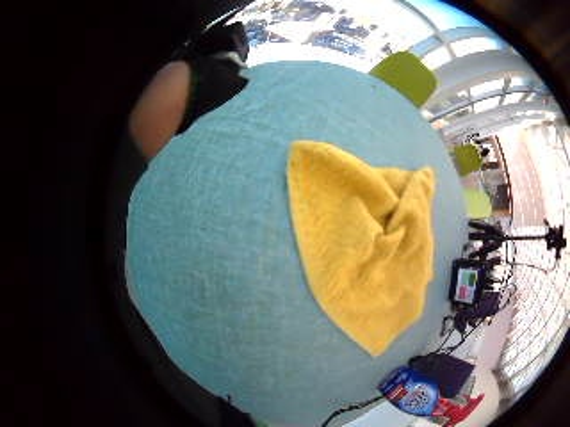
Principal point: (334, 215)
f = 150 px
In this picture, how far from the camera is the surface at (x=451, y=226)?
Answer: I'd estimate 285mm.
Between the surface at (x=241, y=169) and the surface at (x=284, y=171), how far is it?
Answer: Roughly 34mm.
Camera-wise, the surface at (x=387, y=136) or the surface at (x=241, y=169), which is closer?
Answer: The surface at (x=241, y=169) sits closer.
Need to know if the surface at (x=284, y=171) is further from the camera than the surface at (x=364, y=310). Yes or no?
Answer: No.
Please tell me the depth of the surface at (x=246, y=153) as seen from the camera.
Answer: It's 93mm away.
